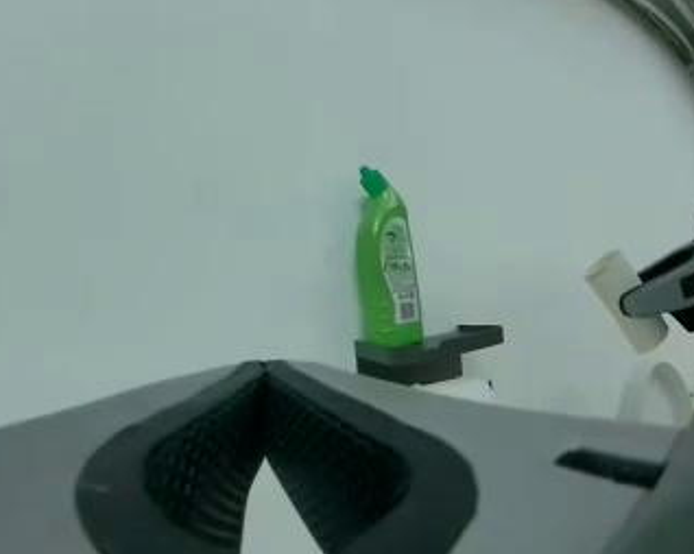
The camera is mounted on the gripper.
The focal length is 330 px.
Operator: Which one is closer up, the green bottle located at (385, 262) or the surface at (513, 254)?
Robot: green bottle located at (385, 262)
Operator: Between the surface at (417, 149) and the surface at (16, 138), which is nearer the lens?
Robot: surface at (16, 138)
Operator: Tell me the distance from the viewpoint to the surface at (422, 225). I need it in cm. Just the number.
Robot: 51.0
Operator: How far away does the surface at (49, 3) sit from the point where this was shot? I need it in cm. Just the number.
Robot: 28.4
